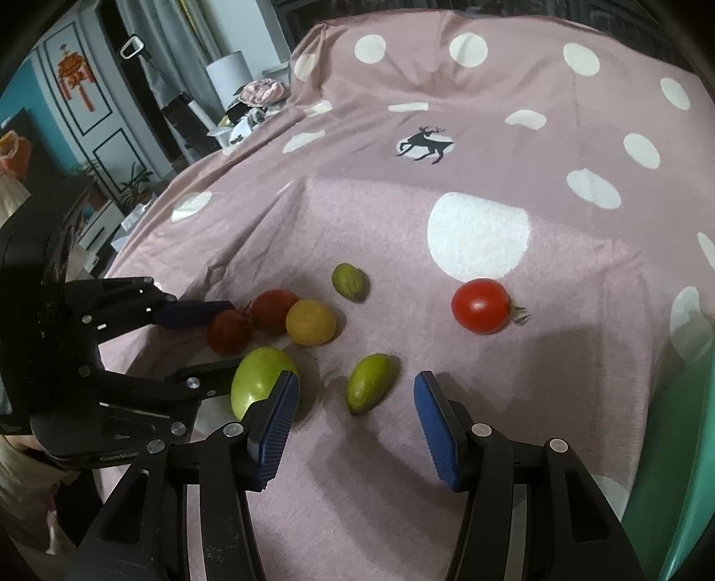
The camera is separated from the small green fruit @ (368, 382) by 12.6 centimetres.
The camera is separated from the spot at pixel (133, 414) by 8.4 centimetres.
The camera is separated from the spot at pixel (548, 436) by 8.6 centimetres.
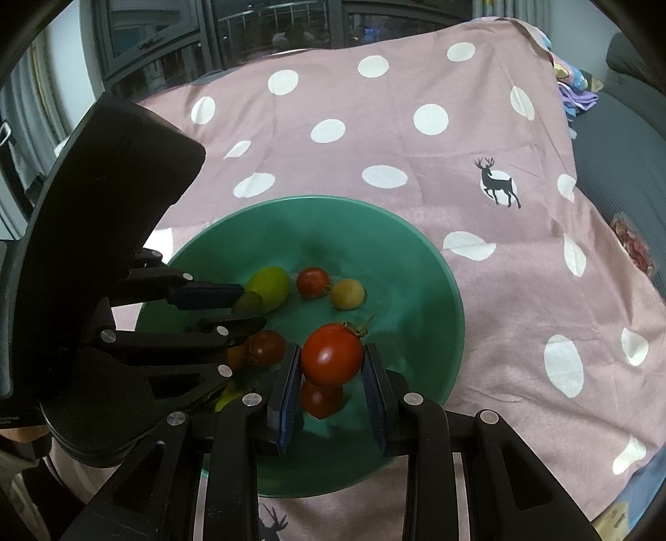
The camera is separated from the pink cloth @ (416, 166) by 37.1 centimetres.
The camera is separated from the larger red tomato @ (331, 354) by 10.3 centimetres.
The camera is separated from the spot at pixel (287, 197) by 20.2 centimetres.
